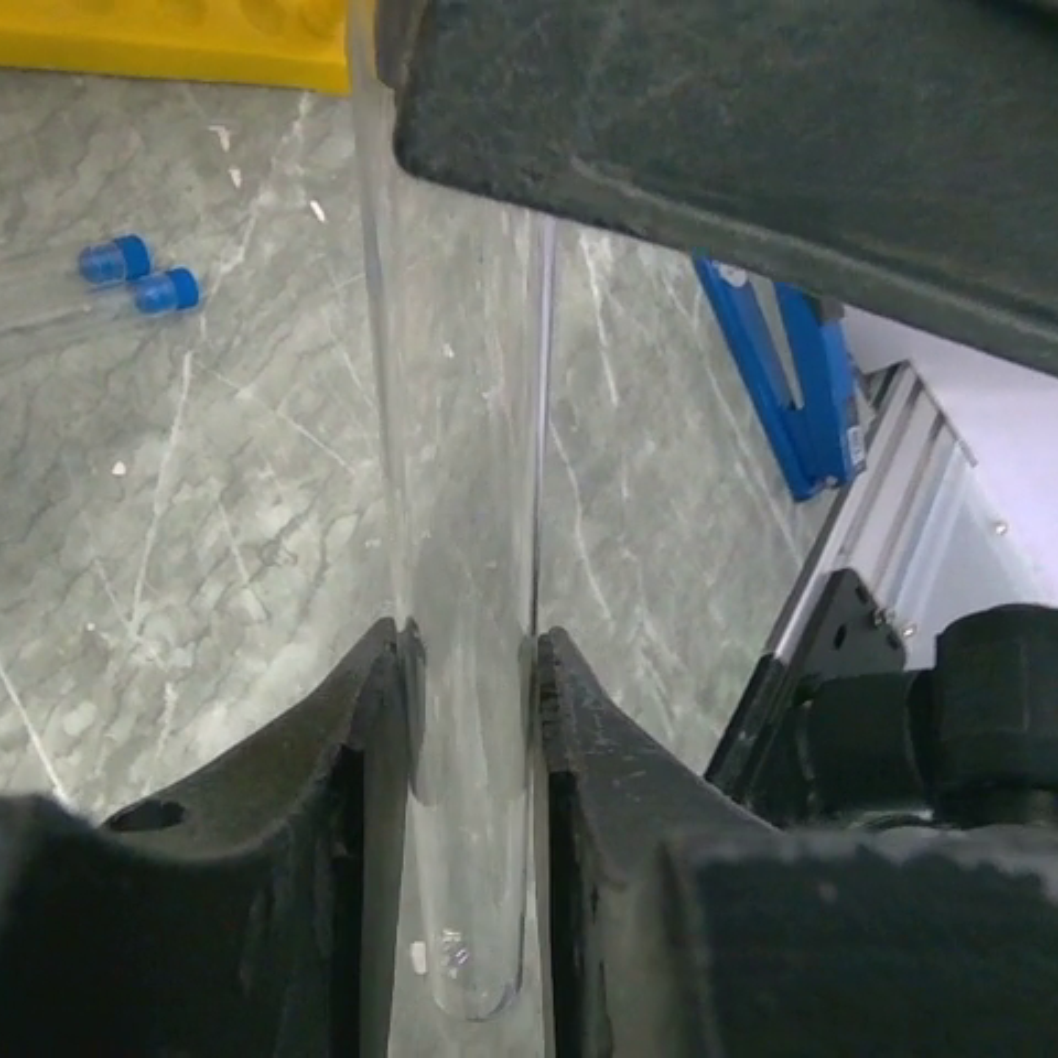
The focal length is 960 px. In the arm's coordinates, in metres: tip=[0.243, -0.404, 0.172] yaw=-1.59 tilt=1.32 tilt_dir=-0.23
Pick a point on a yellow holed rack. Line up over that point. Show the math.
Yellow holed rack: at (250, 42)
Spot straight below the gripper: (478, 646)
Offset right in the picture ≈ -0.007 m
Offset up in the picture ≈ 0.242 m
Picture right, in the arm's axes = (cos(yaw), sin(yaw)) = (cos(-1.59), sin(-1.59)) = (-0.019, -1.000)
Picture up, in the arm's axes = (-sin(yaw), cos(yaw)) = (1.000, -0.019)
Move = offset right × picture right + offset up × picture up = -0.007 × (-0.019, -1.000) + 0.242 × (1.000, -0.019) = (0.242, 0.002) m
Goal = tip + move = (0.243, -0.404) + (0.242, 0.002) = (0.485, -0.402) m
Length of the move = √(0.242² + 0.002²) = 0.242 m
Lined up before the move (within 0.02 m)? 0.242 ≥ 0.02, so no
